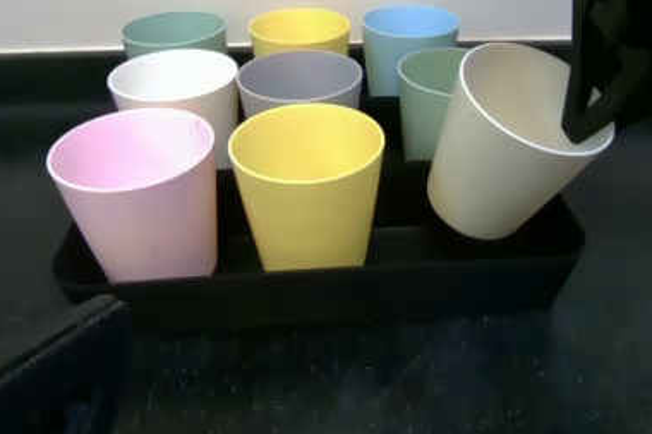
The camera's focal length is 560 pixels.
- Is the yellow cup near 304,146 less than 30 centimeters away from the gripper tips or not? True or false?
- True
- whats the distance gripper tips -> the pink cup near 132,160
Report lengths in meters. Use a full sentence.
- Measured from the fingertips, the pink cup near 132,160 is 0.233 meters away.
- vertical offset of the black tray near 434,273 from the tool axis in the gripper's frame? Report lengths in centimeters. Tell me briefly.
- The gripper should go 8.8 centimeters down.
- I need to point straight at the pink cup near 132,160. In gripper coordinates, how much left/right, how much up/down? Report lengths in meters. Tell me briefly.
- You'd move 0.135 meters to the left and 0.050 meters down.
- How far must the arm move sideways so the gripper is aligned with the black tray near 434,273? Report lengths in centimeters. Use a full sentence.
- The arm's lateral step to align the jaws with the black tray near 434,273 is 2.3 centimeters to the right.
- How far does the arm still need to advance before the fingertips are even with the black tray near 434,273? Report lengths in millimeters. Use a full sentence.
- The black tray near 434,273 lies ahead of the gripper tips, along the gripper axis, by 148 millimeters.
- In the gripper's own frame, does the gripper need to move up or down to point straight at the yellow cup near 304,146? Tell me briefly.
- The gripper should go down.
